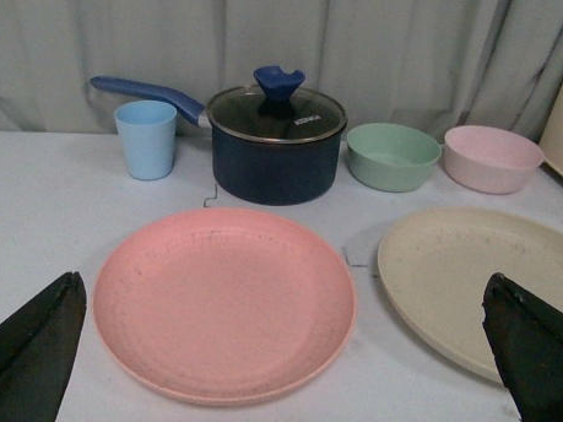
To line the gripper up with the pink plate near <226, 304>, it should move 0.01 metres to the left and 0.25 metres down.
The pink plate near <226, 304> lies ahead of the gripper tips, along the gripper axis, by 0.25 metres.
